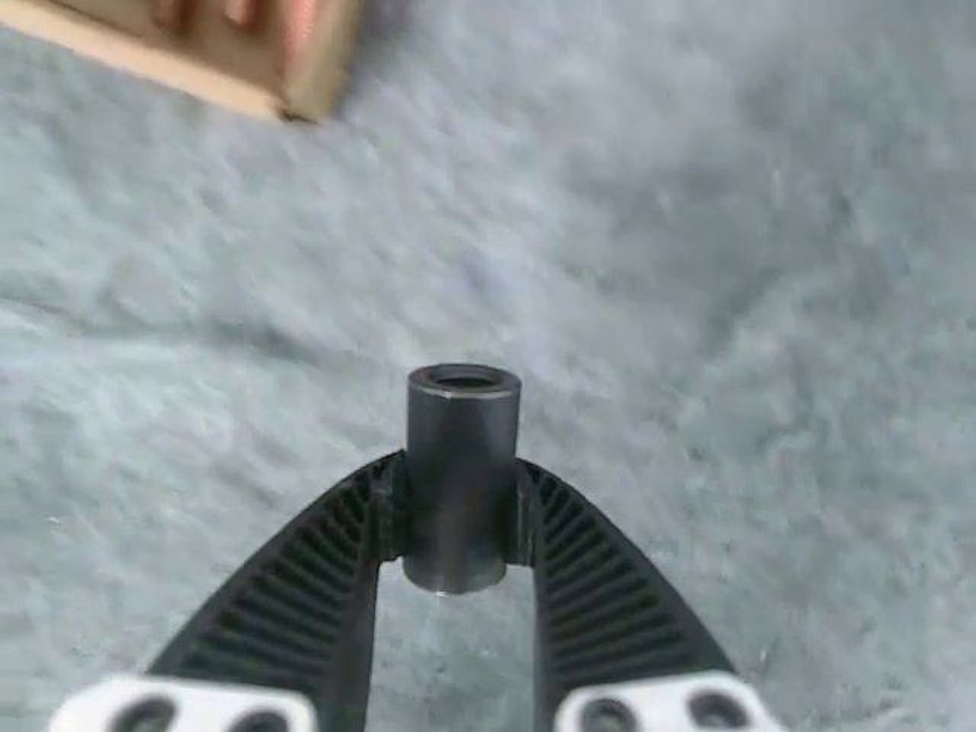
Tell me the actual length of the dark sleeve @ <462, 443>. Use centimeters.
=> 4.0 cm
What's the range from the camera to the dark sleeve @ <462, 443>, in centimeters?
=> 11.1 cm
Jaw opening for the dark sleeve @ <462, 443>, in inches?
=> 0.7 in
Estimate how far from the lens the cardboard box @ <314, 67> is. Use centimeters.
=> 16.5 cm
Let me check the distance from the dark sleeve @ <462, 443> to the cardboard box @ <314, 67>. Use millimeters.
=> 107 mm
